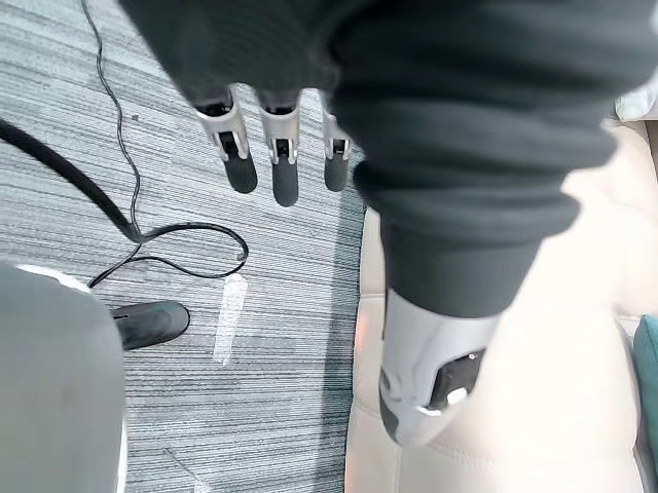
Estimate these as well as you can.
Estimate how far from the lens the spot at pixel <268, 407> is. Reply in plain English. The camera sees the spot at pixel <268, 407> at a depth of 59.1 cm.
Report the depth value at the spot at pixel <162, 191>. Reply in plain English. Along the camera's viewing axis, the spot at pixel <162, 191> is 55.7 cm out.
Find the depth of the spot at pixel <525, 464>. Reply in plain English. The distance between the camera and the spot at pixel <525, 464> comes out to 33.9 cm.
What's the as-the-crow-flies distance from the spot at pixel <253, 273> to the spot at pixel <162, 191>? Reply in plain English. The spot at pixel <253, 273> and the spot at pixel <162, 191> are 21.7 cm apart.
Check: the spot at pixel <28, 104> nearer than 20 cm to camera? No.
